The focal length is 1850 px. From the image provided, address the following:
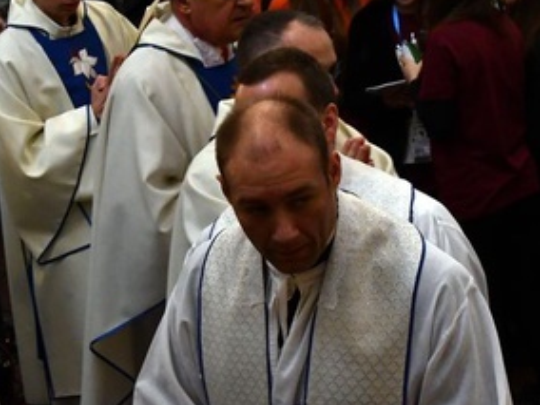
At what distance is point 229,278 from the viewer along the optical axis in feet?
11.1

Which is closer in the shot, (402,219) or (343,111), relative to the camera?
(402,219)

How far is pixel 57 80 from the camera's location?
647 cm

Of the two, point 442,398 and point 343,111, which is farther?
point 343,111

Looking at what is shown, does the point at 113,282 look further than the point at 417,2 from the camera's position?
No

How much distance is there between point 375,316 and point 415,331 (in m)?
0.08

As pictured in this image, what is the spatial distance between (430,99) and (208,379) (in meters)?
3.09

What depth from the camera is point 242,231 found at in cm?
339

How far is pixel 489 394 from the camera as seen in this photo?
3.25m

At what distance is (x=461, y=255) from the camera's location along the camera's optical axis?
12.5ft

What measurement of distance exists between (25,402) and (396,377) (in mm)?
3948

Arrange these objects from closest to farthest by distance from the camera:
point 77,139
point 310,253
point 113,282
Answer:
point 310,253 < point 113,282 < point 77,139

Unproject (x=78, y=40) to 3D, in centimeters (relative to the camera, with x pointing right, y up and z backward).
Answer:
(-68, 57, -656)

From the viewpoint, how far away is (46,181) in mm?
6174

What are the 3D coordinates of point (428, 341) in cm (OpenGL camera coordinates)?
(28, -24, -324)

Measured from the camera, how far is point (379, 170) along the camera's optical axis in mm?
4122

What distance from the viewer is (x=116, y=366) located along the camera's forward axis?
5.18m

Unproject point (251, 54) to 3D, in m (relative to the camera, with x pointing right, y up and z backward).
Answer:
(-0.04, 0.34, -4.25)

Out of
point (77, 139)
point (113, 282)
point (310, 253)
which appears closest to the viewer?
point (310, 253)

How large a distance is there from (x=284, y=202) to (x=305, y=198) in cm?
4

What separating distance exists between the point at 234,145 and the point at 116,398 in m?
2.22

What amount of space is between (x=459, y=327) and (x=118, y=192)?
212cm

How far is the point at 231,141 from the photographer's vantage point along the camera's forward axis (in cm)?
314
